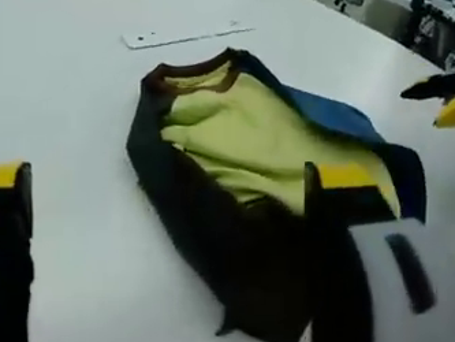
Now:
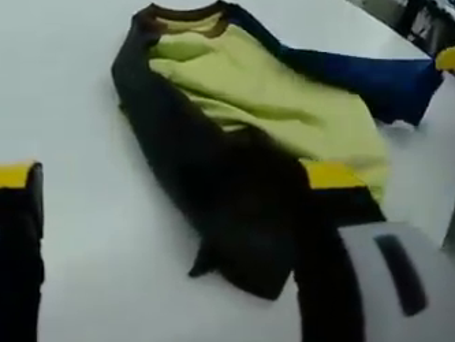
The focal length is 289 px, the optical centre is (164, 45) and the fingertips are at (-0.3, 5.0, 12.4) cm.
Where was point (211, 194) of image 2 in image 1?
[231, 263]
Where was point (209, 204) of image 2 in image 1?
[231, 273]
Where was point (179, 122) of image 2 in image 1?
[195, 192]
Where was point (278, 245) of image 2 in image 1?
[297, 295]
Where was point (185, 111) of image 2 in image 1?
[200, 182]
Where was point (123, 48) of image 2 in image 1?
[135, 120]
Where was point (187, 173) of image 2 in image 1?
[206, 241]
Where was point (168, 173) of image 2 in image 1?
[189, 246]
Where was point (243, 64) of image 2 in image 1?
[256, 119]
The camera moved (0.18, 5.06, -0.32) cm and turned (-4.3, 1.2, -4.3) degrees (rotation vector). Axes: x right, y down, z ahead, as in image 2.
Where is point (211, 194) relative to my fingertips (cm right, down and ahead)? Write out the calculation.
Same point in image 1: (231, 263)
Lens distortion: too large to triangulate
Depth ≈ 17.1 cm
Right of the camera ≈ 3.1 cm
Down from the camera ≈ 9.9 cm
Offset = (right, down, depth) - fingertips = (3.1, 9.9, 17.1) - (-0.3, 5.0, 12.4) = (3.4, 4.9, 4.7) cm
Between the fingers? no
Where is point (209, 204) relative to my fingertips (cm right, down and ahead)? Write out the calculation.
Same point in image 1: (231, 273)
Lens distortion: too large to triangulate
Depth ≈ 16.7 cm
Right of the camera ≈ 3.0 cm
Down from the camera ≈ 10.4 cm
Offset = (right, down, depth) - fingertips = (3.0, 10.4, 16.7) - (-0.3, 5.0, 12.4) = (3.3, 5.4, 4.3) cm
Between the fingers? no
